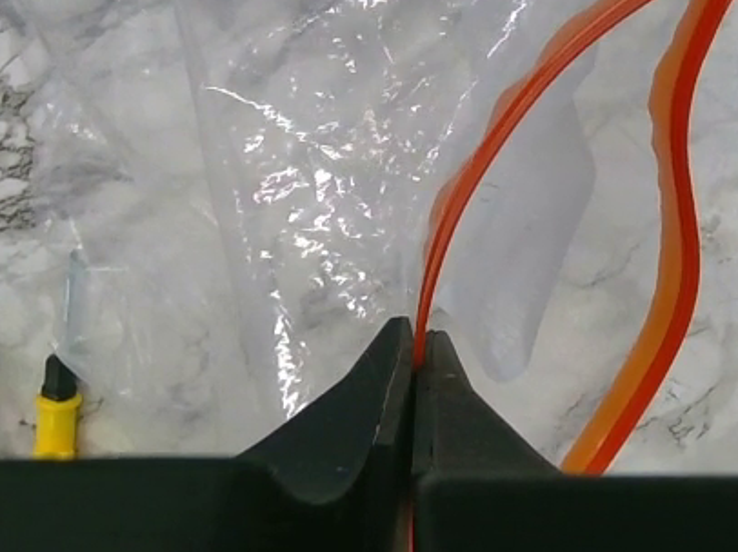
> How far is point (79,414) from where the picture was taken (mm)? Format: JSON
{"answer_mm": 349}
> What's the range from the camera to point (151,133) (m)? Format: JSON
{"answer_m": 0.32}
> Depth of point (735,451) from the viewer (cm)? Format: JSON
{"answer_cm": 30}
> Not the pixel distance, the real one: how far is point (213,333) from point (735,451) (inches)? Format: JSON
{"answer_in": 9}
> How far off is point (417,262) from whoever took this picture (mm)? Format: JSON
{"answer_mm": 307}
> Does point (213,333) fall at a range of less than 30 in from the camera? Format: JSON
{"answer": true}
